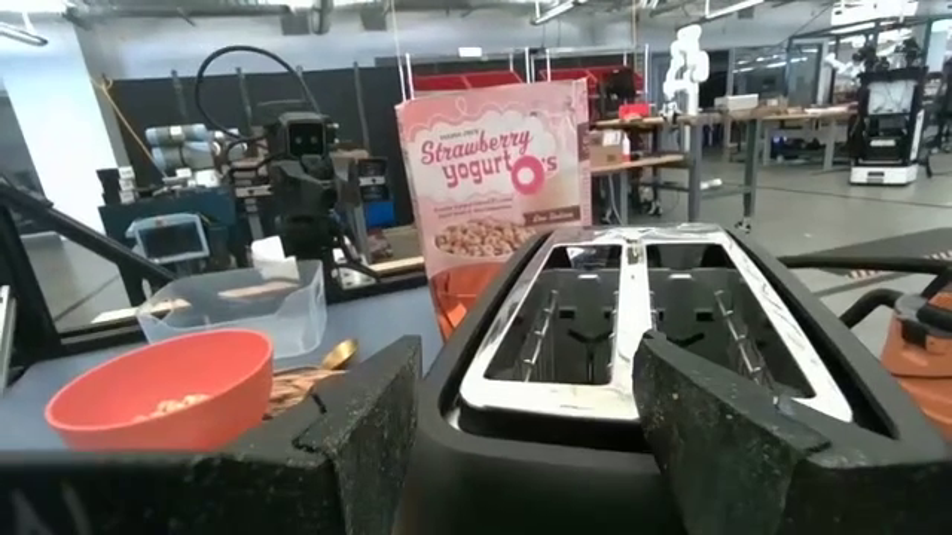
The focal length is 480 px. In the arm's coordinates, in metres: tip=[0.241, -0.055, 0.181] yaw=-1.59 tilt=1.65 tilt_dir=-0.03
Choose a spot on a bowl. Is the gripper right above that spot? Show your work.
Bowl: at (213, 363)
Spot straight below the gripper: (530, 419)
Gap right in the image ≈ -0.264 m
Gap up in the image ≈ 0.286 m
Image right, in the arm's axes = (cos(yaw), sin(yaw)) = (cos(-1.59), sin(-1.59)) = (-0.019, -1.000)
Image up, in the arm's axes = (-sin(yaw), cos(yaw)) = (1.000, -0.019)
Move = gap right × image right + gap up × image up = -0.264 × (-0.019, -1.000) + 0.286 × (1.000, -0.019) = (0.291, 0.259) m
Goal = tip + move = (0.241, -0.055) + (0.291, 0.259) = (0.532, 0.204) m
Length of the move = √(0.291² + 0.259²) = 0.390 m
Lined up (within 0.02 m)? 0.390 ≥ 0.02, so no
